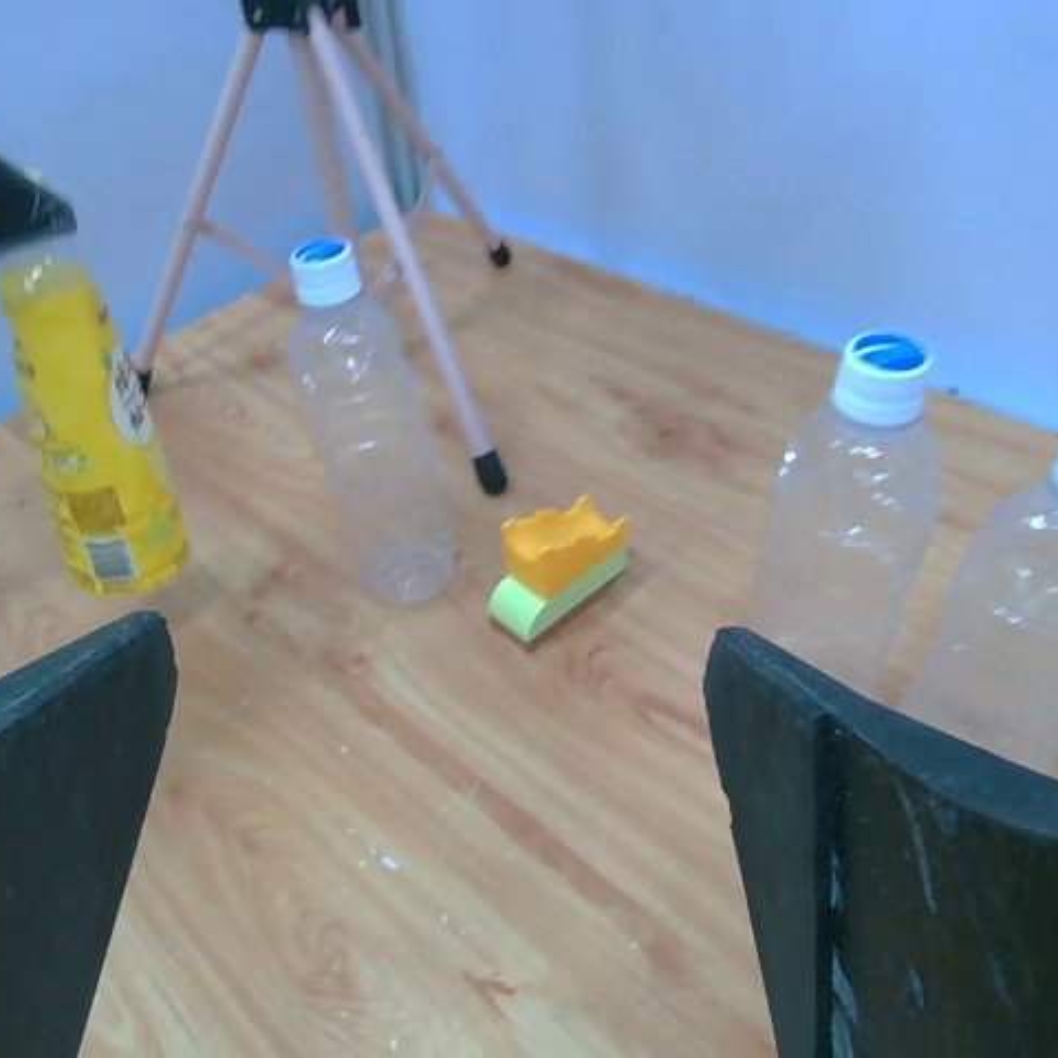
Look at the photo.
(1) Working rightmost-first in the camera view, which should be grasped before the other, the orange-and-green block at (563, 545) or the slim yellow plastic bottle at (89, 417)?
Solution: The orange-and-green block.
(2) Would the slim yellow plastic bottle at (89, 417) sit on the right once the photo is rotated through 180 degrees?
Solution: Yes.
